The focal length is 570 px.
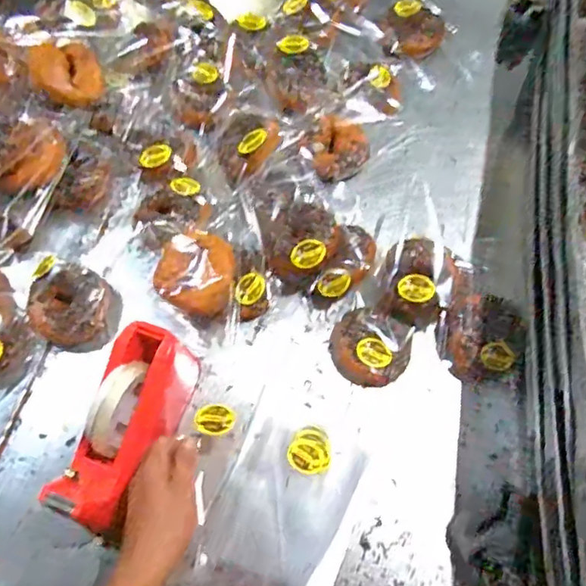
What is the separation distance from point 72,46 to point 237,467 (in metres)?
0.604

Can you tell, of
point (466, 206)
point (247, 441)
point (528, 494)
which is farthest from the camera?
point (466, 206)

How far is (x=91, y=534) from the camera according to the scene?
2.016ft

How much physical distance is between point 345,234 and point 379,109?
25.8 centimetres

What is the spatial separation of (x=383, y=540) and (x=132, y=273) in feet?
1.435

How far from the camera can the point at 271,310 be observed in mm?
692

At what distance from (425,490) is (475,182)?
0.427 meters

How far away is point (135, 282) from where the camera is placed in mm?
730

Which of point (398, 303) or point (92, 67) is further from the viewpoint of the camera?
point (92, 67)

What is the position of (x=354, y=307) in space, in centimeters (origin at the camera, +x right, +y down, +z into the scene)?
(7.4, 1.7, 67.8)

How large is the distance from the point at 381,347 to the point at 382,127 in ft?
1.131

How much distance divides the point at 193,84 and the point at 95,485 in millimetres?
576

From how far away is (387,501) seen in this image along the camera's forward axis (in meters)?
0.611

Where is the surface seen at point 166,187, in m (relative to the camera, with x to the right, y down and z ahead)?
(-0.167, -0.140, 0.756)

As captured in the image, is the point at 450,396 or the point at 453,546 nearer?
the point at 453,546

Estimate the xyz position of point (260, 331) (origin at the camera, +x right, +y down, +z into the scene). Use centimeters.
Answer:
(-3.9, 4.7, 69.0)

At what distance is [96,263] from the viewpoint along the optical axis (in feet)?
2.437

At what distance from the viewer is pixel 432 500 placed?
2.008ft

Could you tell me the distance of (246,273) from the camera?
68.6cm

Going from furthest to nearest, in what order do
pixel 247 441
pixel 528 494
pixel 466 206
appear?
pixel 466 206 → pixel 247 441 → pixel 528 494

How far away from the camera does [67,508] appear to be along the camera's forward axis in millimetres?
521

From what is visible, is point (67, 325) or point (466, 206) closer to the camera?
point (67, 325)

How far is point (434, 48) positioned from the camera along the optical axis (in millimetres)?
900
